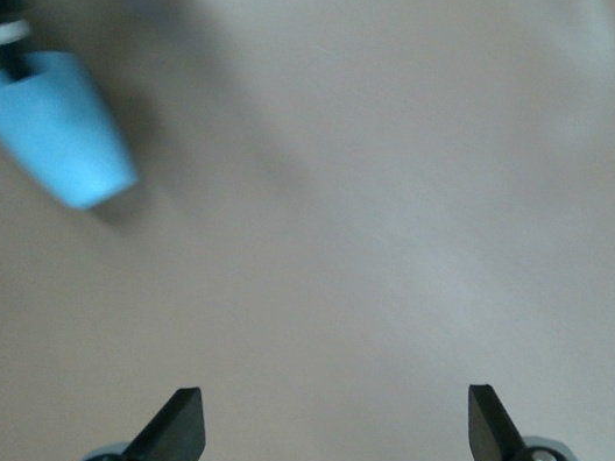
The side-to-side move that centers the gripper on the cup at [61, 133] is 0.216 m left.
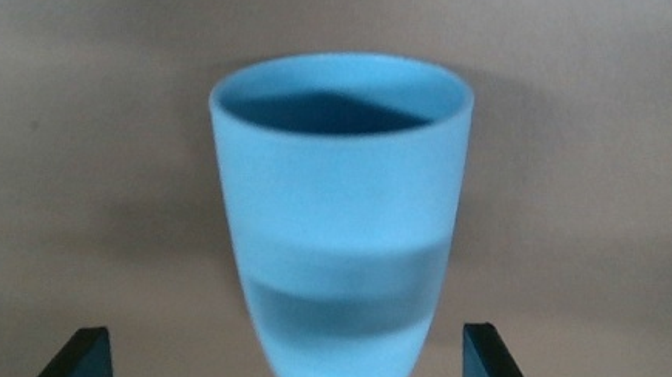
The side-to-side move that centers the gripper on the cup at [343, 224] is 0.015 m right.
